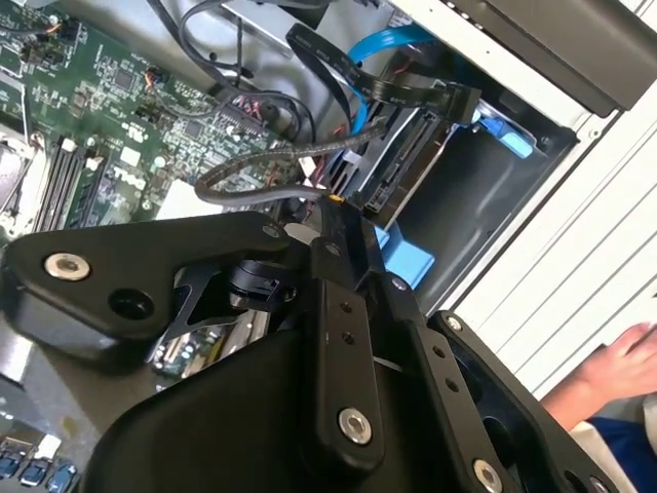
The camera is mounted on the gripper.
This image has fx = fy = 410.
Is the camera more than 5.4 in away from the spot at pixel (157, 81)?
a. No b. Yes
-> b
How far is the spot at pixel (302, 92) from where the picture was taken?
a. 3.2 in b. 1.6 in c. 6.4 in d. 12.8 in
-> d
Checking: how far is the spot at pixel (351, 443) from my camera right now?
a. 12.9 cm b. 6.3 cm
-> b
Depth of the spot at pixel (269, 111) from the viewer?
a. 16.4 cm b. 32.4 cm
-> b
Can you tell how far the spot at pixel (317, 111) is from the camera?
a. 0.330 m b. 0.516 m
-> a
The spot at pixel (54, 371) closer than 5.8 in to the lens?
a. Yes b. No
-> a
